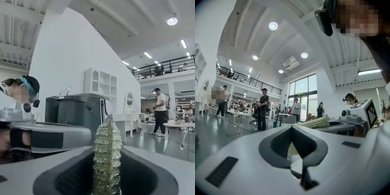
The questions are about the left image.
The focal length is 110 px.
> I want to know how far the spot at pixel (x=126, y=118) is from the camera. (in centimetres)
303.9cm
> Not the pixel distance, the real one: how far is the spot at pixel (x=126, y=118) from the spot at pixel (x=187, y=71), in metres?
3.978m
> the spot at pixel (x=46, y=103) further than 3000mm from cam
No
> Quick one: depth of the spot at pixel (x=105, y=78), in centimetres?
286.4cm
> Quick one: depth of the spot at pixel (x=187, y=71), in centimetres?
404.8cm
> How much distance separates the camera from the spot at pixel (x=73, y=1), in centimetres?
377.1cm
